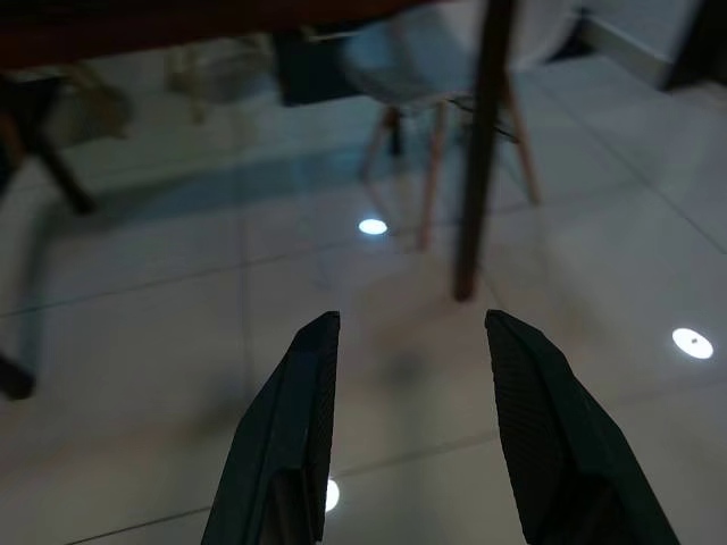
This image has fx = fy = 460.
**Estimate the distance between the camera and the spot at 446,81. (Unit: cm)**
89.9 centimetres

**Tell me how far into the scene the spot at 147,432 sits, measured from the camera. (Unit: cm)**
88.0 centimetres

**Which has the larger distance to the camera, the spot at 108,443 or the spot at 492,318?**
The spot at 108,443

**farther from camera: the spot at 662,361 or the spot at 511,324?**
The spot at 662,361

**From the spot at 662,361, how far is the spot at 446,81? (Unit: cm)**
68.8 centimetres

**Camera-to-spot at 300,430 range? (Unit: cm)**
7.3 centimetres

